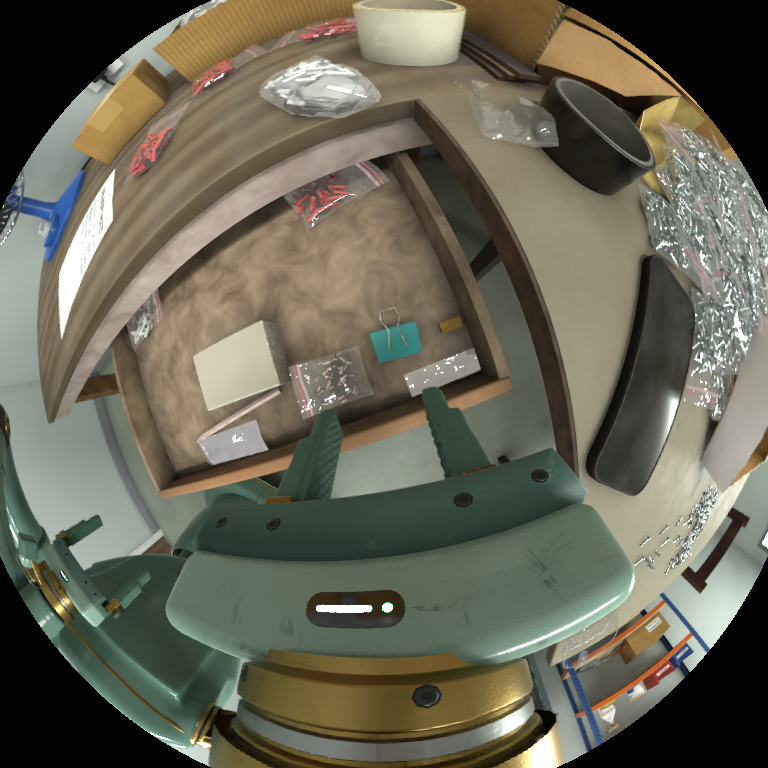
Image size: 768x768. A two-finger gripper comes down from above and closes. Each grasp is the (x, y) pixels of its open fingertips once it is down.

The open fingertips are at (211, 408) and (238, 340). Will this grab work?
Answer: No

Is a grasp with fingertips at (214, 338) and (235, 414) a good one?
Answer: Yes

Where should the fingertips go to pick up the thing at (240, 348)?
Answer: [[234, 329], [256, 405]]

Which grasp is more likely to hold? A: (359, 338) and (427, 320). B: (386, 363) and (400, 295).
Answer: A

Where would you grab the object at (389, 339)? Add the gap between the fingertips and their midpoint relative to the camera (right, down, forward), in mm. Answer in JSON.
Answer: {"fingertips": [[363, 345], [429, 333]], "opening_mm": 60, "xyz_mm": [11, -40, 225]}

